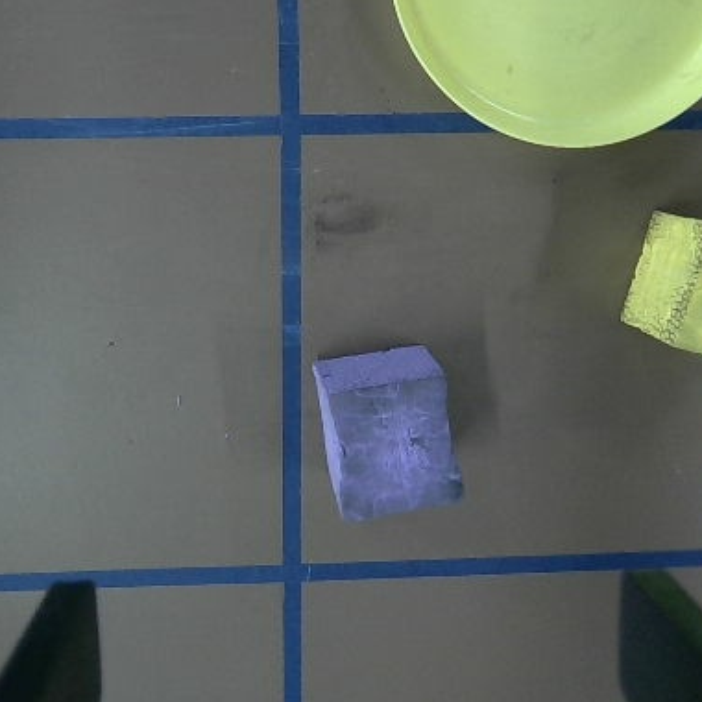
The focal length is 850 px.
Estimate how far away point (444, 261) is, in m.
0.43
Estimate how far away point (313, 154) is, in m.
0.42
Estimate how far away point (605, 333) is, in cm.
44.5
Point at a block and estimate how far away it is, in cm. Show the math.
Position in the image: (385, 401)
Edges: (375, 353), (401, 512)
Span in pixels = √((401 − 375)² + (512 − 353)²) = 161 px
True span ≈ 7.7 cm
Depth = focal length × true span / span in pixels = 850 × 7.7 / 161 = 40.7 cm
